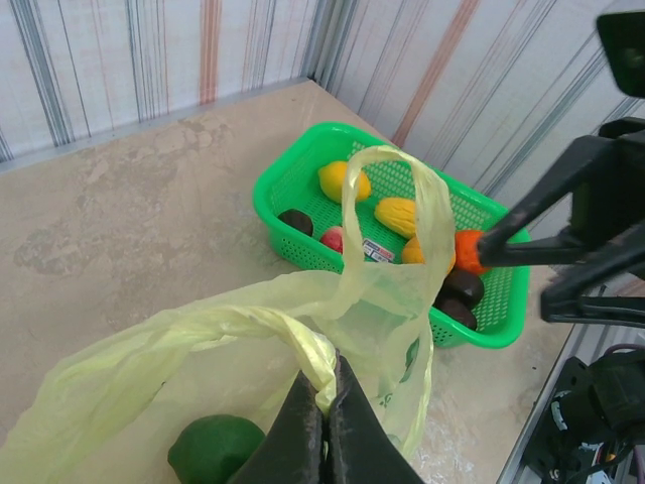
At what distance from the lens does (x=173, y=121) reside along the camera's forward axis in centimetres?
68.1

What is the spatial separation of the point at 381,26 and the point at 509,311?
1.996 ft

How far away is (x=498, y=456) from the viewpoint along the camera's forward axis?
468 mm

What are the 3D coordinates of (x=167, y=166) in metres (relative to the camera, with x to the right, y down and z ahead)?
(-0.234, -0.113, 0.609)

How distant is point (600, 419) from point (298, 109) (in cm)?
70.0

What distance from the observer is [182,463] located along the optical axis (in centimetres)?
33.2

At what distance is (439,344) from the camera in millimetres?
526

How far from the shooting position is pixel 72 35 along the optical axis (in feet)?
1.696

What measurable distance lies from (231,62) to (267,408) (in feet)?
2.034

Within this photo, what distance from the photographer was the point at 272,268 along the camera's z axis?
545 mm

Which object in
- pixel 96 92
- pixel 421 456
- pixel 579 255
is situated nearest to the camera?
pixel 579 255

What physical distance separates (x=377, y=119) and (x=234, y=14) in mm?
372

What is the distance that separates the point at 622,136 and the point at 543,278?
22.51 inches

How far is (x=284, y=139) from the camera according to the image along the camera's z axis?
2.396 feet

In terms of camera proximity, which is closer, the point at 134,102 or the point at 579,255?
the point at 579,255

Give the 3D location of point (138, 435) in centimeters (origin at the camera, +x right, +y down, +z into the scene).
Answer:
(-17.6, 19.1, 37.9)

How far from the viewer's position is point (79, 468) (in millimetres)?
351

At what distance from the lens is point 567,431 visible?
0.492 meters

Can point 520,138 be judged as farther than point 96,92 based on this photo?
Yes

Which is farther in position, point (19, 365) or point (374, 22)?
point (374, 22)

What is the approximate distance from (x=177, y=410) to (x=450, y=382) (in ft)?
1.104

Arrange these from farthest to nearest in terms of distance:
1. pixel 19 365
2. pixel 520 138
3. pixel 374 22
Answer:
pixel 374 22
pixel 520 138
pixel 19 365

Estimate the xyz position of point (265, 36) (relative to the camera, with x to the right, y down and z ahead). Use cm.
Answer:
(-10.3, -39.6, 76.3)
